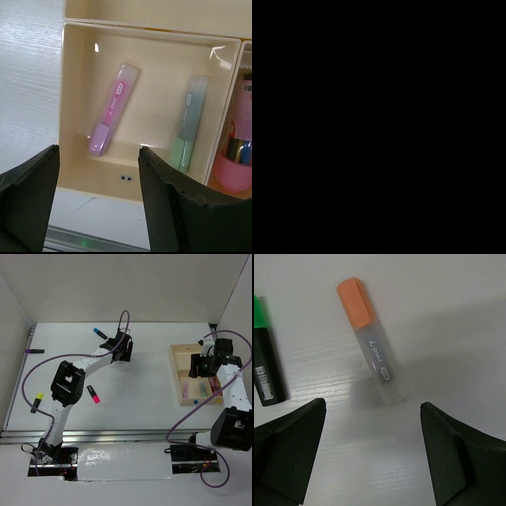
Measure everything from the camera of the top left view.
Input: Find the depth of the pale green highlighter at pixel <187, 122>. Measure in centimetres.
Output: 26.3 cm
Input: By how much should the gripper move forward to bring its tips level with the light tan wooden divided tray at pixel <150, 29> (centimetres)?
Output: 10.2 cm
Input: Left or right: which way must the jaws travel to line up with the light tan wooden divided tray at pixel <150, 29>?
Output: right
